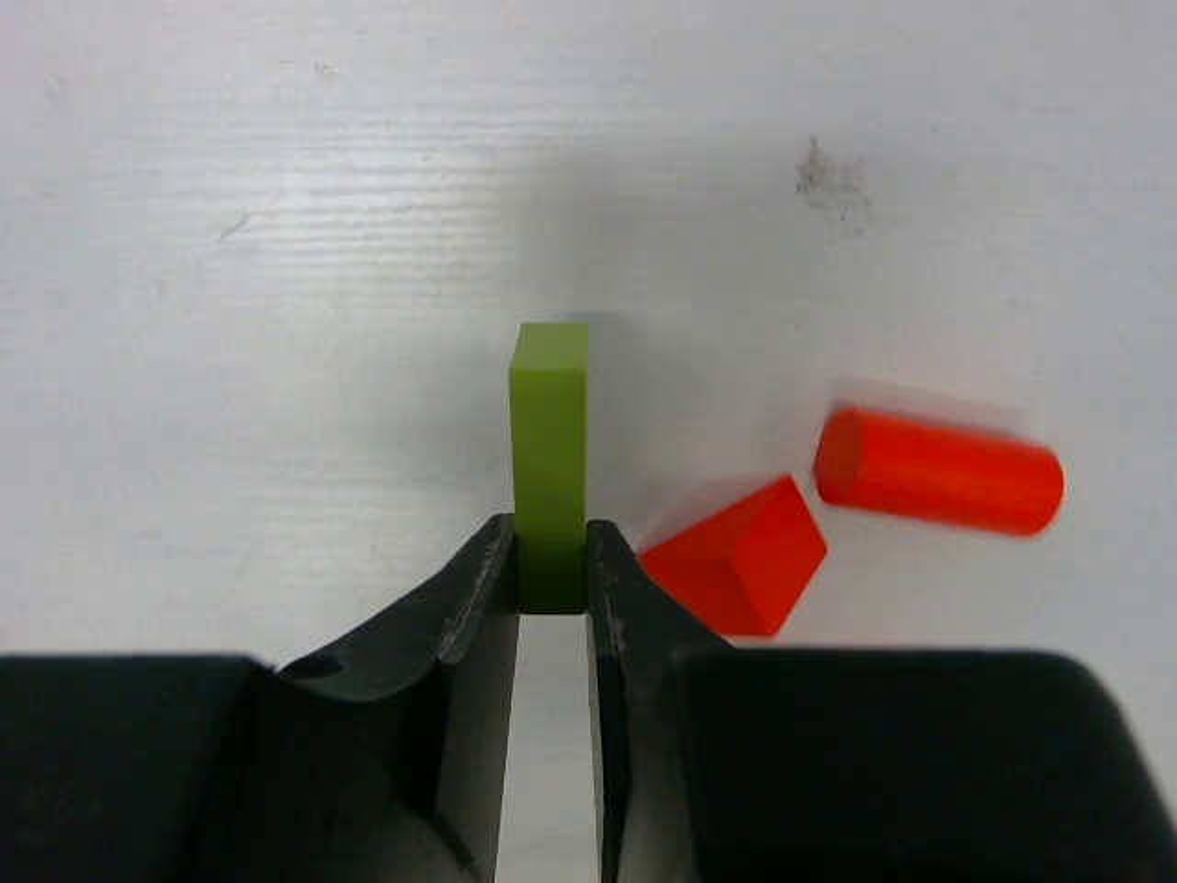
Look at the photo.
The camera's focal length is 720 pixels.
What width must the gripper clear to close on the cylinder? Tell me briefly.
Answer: Probably around 2.4 centimetres.
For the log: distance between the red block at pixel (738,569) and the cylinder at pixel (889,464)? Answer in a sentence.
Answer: That's roughly 4.3 centimetres.
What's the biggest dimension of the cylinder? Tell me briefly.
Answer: Around 5.9 centimetres, longest side.
